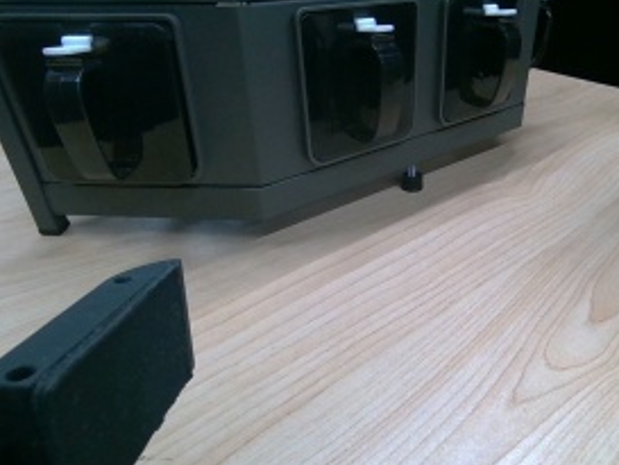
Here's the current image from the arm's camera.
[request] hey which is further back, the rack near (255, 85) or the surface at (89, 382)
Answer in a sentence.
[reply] The rack near (255, 85) is the more distant one.
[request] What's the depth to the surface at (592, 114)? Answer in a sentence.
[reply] I'd say 481 mm.
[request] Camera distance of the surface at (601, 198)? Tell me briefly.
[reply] Depth: 319 mm.
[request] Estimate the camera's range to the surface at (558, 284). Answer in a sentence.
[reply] It's about 238 mm away.
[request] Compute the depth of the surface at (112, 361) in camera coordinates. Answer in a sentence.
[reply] It's roughly 71 mm from the lens.
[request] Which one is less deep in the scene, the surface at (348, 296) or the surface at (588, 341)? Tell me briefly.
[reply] The surface at (588, 341).
